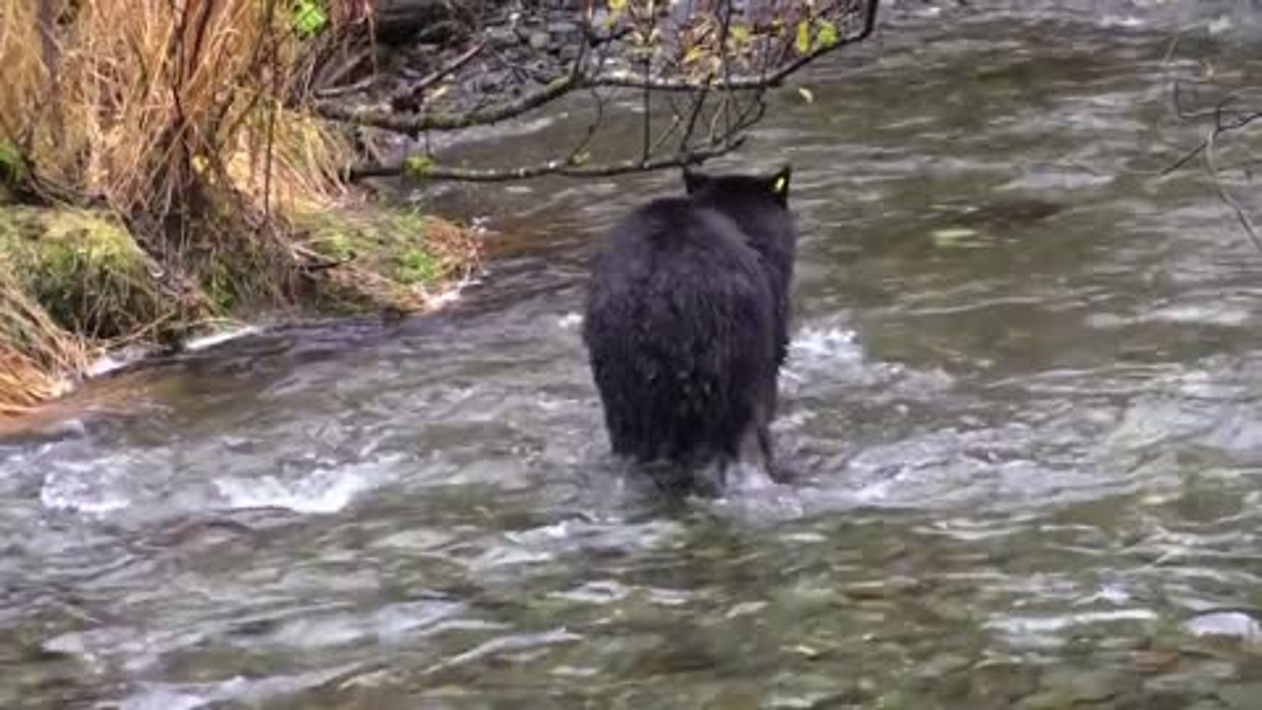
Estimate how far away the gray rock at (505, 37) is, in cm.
1428.1
